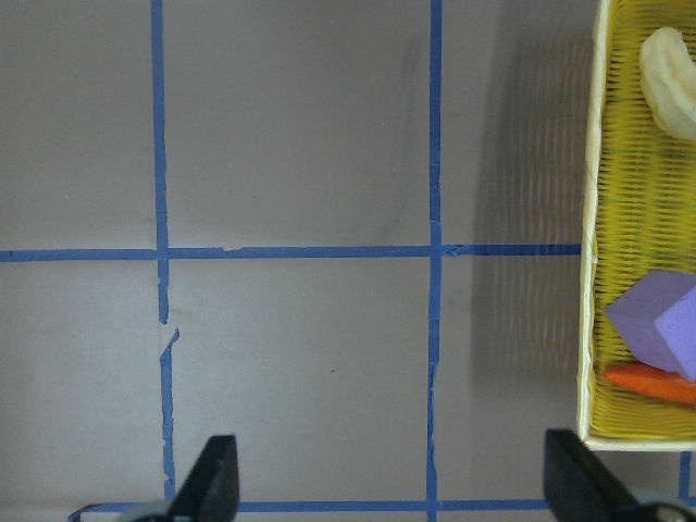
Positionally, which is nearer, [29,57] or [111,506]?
[29,57]

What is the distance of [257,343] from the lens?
0.45 metres

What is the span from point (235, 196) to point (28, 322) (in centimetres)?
22.0

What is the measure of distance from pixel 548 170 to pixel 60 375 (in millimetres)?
473

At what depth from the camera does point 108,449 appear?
0.46m

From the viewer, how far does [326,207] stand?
0.44 meters

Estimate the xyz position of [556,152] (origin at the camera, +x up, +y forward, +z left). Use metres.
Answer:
(0.095, 0.437, -0.179)

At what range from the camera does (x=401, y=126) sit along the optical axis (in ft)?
1.43

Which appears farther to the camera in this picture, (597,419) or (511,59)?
(511,59)

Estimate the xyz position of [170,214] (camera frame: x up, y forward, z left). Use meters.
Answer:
(0.042, 0.443, 0.157)

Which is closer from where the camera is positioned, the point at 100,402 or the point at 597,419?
the point at 597,419

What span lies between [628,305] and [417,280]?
0.571 ft

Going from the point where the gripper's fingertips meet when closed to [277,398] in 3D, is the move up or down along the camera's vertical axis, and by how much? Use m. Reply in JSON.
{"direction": "down", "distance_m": 0.065}

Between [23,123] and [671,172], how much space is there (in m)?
0.56

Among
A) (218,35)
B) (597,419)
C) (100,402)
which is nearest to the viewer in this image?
(597,419)

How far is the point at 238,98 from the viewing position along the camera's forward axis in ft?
1.42

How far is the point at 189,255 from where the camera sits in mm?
446

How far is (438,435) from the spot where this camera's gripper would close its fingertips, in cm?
32.3

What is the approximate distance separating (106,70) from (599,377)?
0.50m

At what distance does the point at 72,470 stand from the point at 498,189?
46.4cm

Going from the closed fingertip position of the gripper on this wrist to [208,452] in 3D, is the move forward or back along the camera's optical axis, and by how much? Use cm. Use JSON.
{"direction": "back", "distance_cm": 2.8}

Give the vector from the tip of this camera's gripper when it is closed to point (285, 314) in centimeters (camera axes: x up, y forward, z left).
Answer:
(1.1, 29.0, 6.9)

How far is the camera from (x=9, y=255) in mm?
447

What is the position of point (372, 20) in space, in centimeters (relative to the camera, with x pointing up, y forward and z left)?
(20.6, 42.7, -1.9)

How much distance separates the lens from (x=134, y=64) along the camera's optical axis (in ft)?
1.41

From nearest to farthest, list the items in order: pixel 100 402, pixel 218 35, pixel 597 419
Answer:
pixel 597 419 < pixel 218 35 < pixel 100 402

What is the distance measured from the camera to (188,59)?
1.413 ft
